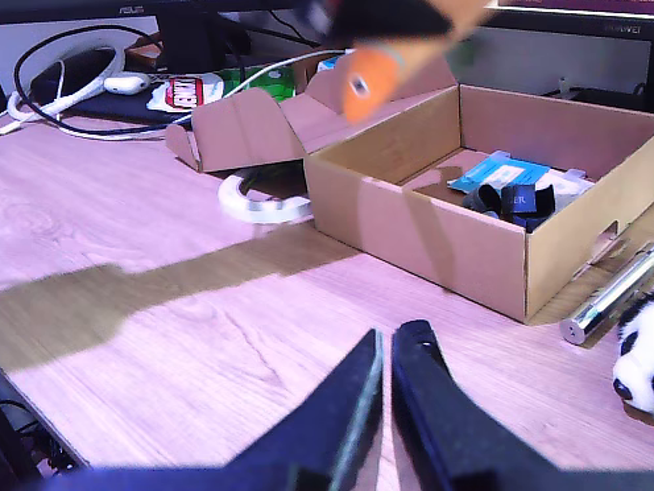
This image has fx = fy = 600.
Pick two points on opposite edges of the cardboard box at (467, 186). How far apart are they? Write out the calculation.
True size ≈ 40.0 cm
Opposite edges: (193, 116), (626, 227)
Size in the image = sqrt((626 - 193)^2 + (227 - 116)^2) = 447 px
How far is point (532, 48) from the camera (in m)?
0.734
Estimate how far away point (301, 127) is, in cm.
71.6
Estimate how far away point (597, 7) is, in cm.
53.1
